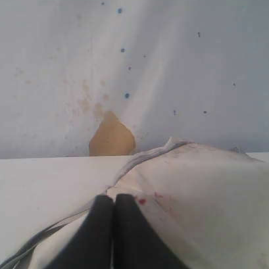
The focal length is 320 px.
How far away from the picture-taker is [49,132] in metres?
0.771

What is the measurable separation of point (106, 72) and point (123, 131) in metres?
0.146

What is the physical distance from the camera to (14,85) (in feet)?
2.369

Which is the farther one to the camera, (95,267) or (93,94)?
(93,94)

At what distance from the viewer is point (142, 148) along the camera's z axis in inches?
31.42

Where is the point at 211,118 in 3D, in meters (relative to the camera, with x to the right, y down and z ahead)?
(0.183, -0.038, 0.790)

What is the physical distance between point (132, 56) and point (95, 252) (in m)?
0.677

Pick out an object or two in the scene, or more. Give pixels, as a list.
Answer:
- cream duffel bag (216, 209)

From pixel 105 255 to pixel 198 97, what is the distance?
716 mm

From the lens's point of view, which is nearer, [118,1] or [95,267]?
[95,267]

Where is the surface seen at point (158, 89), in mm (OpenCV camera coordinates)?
(54, -105, 753)

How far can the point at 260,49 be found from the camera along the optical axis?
742 millimetres

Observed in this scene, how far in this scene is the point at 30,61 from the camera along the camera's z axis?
0.707 metres

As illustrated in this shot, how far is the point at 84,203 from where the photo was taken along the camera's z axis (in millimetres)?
556

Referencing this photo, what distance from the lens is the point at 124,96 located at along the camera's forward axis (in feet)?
2.475

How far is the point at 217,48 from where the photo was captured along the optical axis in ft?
2.401

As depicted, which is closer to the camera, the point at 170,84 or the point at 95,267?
the point at 95,267

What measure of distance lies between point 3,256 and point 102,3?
519 mm
